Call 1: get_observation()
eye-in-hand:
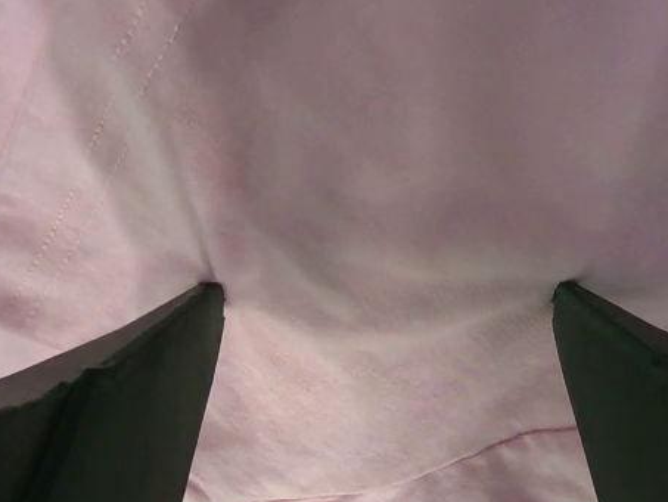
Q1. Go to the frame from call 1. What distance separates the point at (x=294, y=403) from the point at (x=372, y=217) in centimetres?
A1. I get 6.5 cm.

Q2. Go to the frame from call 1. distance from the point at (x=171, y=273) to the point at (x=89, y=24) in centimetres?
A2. Roughly 6.2 cm in a straight line.

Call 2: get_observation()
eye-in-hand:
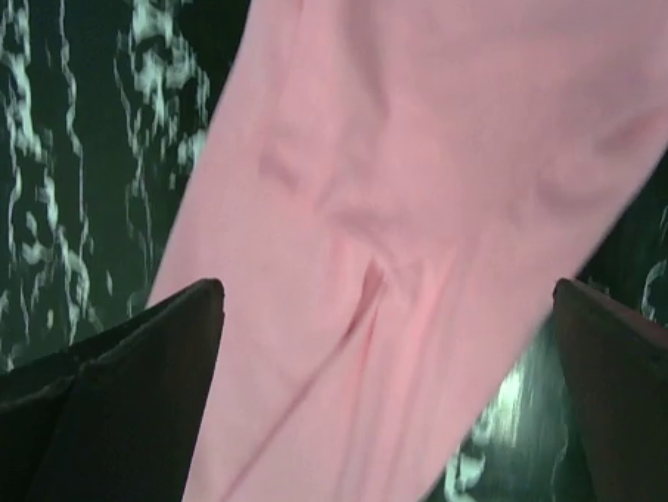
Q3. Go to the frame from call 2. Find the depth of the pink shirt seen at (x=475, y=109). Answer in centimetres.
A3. The camera is 30.1 cm from the pink shirt seen at (x=475, y=109).

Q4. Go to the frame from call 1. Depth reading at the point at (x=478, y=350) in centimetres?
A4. Roughly 15.0 cm.

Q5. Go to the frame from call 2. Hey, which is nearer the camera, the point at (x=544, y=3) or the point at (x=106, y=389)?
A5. The point at (x=106, y=389) is nearer.

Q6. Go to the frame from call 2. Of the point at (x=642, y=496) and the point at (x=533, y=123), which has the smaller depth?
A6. Should be the point at (x=642, y=496).

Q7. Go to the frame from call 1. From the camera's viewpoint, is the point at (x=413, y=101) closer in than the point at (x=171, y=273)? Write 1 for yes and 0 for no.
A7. 1

